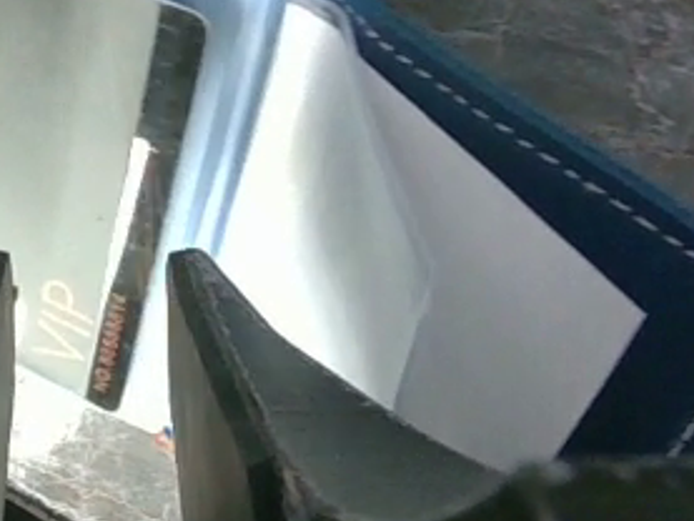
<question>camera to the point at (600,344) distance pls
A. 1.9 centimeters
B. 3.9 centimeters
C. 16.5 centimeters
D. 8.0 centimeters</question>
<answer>C. 16.5 centimeters</answer>
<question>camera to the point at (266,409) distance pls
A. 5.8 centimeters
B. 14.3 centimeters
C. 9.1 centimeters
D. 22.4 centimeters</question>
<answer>C. 9.1 centimeters</answer>
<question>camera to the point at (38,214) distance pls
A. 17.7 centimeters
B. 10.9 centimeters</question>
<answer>A. 17.7 centimeters</answer>
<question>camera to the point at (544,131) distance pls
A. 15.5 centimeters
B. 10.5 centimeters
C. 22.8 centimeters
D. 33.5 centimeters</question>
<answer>A. 15.5 centimeters</answer>
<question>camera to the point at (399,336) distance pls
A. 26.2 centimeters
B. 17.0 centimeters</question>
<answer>B. 17.0 centimeters</answer>
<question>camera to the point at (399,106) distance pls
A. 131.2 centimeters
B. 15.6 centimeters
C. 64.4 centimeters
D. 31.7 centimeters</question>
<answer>B. 15.6 centimeters</answer>
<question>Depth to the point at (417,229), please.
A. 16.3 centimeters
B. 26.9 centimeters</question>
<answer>A. 16.3 centimeters</answer>
